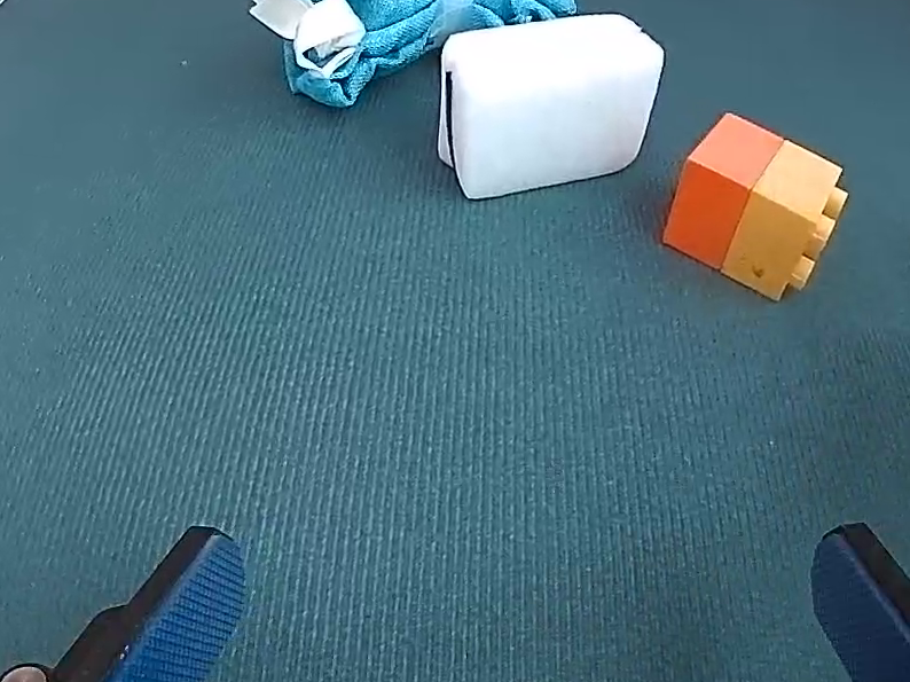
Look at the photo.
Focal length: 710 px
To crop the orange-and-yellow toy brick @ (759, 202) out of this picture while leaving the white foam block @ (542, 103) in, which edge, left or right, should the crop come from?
right

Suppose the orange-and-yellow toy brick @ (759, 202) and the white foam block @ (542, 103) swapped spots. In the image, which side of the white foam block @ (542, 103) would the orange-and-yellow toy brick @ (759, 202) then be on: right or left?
left

